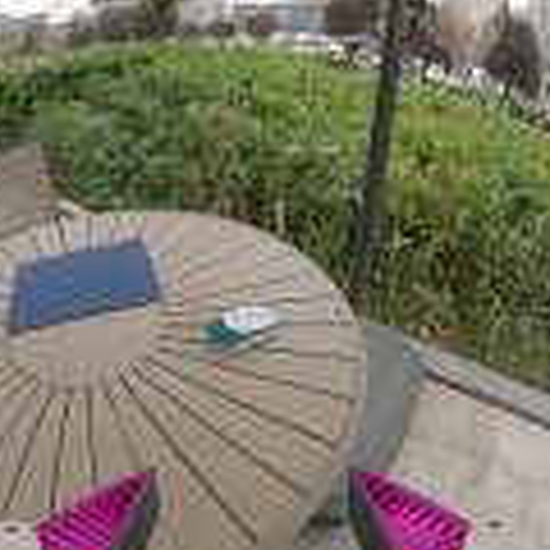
**At which pixel can you see the round slatted counter, and how far away, in inches?**
20,433, 14 in

**Is the spot at 66,130 or the mouse the nearer one?**
I'd say the mouse.

**Is the spot at 277,524 or is the spot at 460,414 the farther one from the camera?**
Farther: the spot at 460,414

**How far back from the spot at 492,529 is the spot at 80,194 along the optical axis? Round it.**
My estimate is 94 in.

